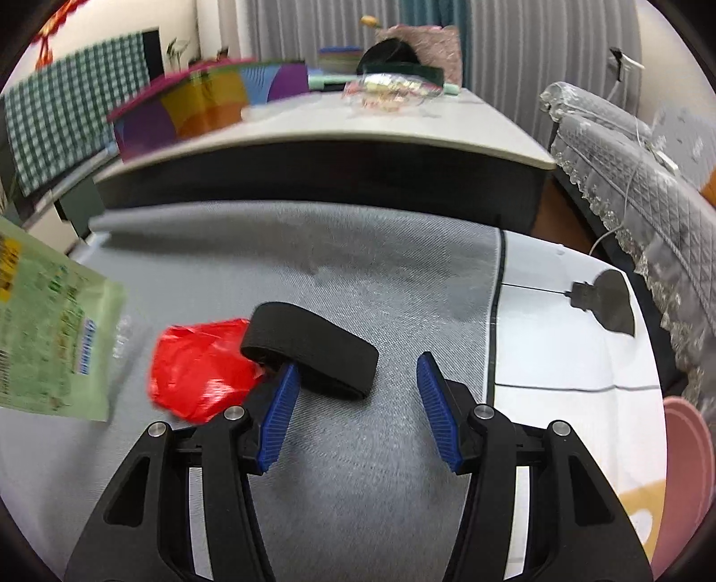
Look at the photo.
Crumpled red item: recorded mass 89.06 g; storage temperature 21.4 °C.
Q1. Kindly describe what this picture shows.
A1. The picture shows an open gripper with blue pads above a grey and white cloth bearing a crumpled red item and a black band, with a green packet at the left and a cluttered table and a bed with a quilted cover in the background.

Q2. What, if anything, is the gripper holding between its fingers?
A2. The gripper is not holding anything between its open fingers.

Q3. Find the distance between the crumpled red wrapper @ (202, 367) and the camera. Answer in mm.
A3. approx. 119 millimeters

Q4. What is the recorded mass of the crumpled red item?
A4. 89.06 g

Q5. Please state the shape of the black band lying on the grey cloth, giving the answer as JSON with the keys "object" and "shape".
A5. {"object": "black band", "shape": "flattened loop"}

